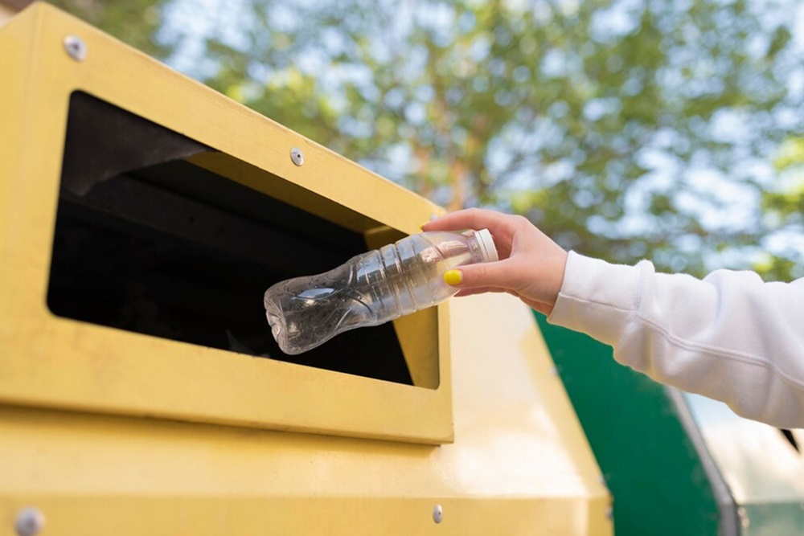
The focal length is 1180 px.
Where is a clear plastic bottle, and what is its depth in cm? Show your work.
Position in the image: (372, 287)
Opposite edges: (271, 327), (493, 240)
Apparent size = sqrt((493 - 271)^2 + (327 - 240)^2) = 238 px
Actual size: about 20.0 cm
Depth = focal length * actual size / apparent size = 1180 * 20.0 / 238 = 99.2 cm
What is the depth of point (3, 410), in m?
0.69
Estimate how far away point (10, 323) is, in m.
0.69
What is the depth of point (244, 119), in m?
0.85
